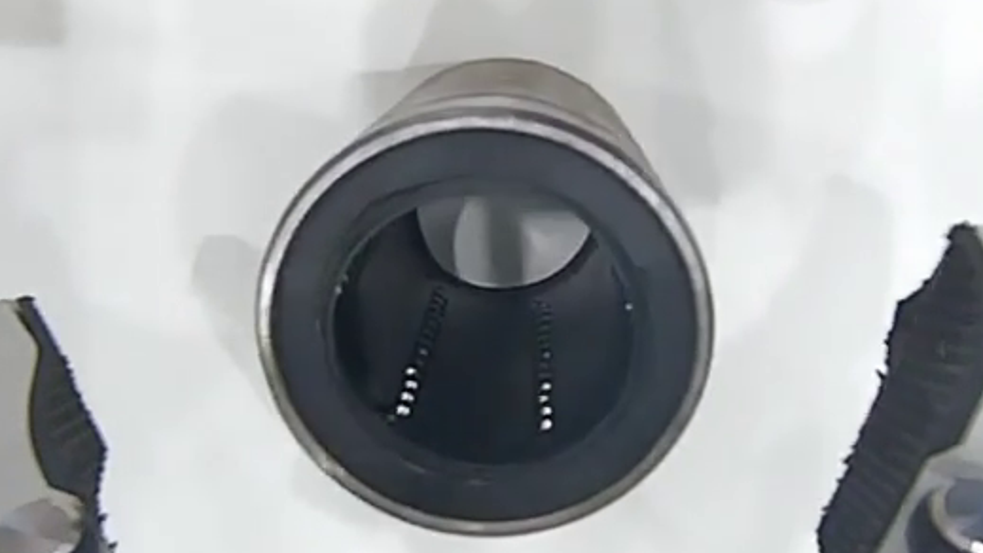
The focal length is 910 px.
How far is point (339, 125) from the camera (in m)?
0.162
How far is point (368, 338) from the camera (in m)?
0.117
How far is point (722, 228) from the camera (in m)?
0.163
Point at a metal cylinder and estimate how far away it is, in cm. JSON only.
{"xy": [482, 296], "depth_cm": 16.5}
